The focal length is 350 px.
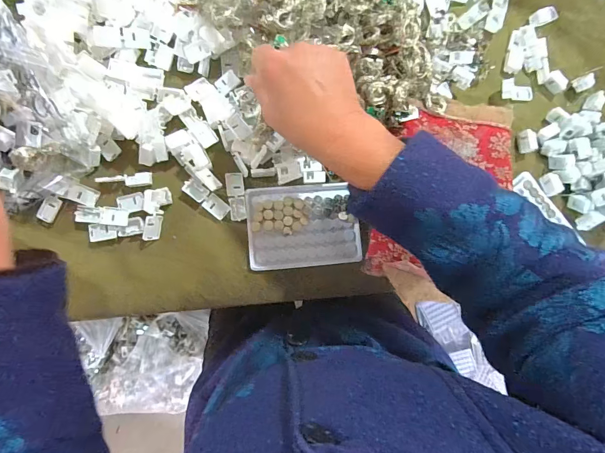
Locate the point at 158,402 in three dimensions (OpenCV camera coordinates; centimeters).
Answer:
(-34.9, 42.6, 84.2)

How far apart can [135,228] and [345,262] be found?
23.8 centimetres

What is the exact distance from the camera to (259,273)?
1.291ft

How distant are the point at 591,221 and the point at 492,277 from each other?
0.27 metres

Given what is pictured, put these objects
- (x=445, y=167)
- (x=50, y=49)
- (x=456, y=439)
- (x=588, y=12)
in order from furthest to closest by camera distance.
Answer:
(x=588, y=12), (x=50, y=49), (x=445, y=167), (x=456, y=439)

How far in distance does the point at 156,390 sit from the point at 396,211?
2.662 feet

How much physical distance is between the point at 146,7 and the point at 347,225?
32.6cm

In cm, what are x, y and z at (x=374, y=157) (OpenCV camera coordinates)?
(5.7, -5.4, 27.3)

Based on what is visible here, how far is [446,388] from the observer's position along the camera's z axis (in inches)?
9.79

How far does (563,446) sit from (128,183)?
408 millimetres

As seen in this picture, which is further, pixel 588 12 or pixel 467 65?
pixel 588 12

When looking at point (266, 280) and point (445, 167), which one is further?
point (266, 280)

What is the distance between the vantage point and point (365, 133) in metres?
0.28

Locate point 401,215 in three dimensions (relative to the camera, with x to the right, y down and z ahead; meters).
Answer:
(0.078, -0.009, 0.273)

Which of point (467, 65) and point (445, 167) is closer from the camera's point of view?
point (445, 167)

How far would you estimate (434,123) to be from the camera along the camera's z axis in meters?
0.41

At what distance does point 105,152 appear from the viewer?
0.37m

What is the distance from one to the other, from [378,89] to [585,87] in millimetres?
290

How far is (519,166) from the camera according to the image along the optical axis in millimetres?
446

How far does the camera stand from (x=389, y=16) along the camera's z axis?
381 millimetres

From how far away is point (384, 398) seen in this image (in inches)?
9.85

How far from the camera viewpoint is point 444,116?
16.05 inches

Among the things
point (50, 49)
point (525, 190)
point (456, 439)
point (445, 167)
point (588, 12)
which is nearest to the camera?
point (456, 439)
